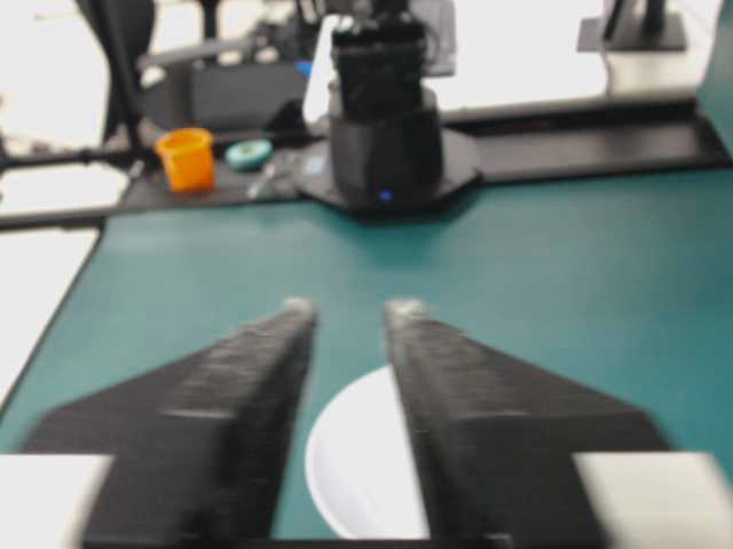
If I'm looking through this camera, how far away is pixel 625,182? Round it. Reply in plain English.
32 inches.
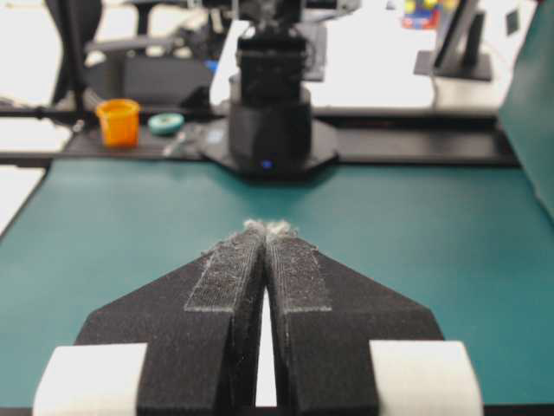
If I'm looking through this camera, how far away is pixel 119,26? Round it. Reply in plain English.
107 inches.
